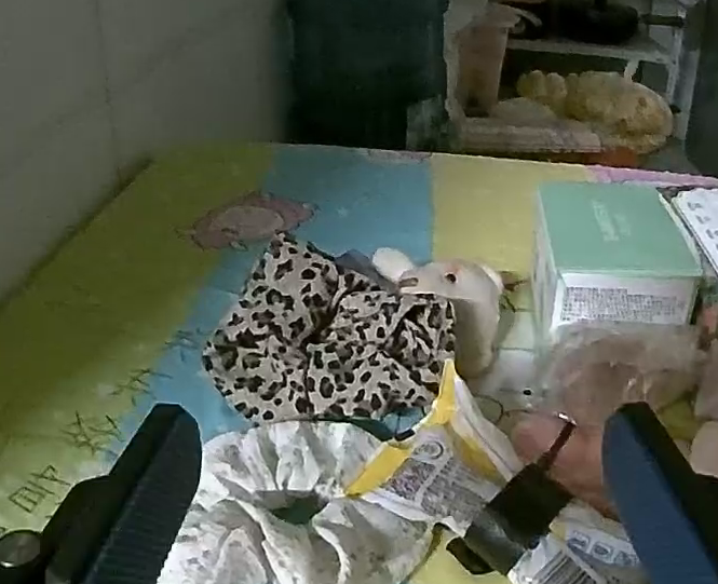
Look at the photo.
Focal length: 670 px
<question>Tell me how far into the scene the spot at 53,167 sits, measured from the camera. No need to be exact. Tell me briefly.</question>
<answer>413 mm or so.</answer>
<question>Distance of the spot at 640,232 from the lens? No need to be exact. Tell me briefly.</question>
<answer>277 mm or so.</answer>
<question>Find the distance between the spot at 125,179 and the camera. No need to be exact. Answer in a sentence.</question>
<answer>I'd say 522 mm.</answer>
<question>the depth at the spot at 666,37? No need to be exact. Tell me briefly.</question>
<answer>Maybe 1827 mm.</answer>
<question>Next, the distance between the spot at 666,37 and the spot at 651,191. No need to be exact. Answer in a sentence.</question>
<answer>It's about 1881 mm.</answer>
